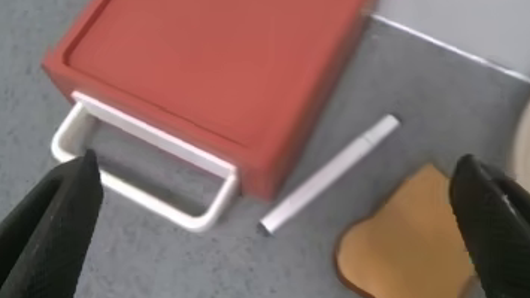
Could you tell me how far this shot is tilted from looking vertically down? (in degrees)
24°.
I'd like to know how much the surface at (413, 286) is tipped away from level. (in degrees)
1°.
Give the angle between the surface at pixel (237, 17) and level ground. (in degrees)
0°.
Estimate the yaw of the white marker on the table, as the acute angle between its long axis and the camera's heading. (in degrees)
53°.
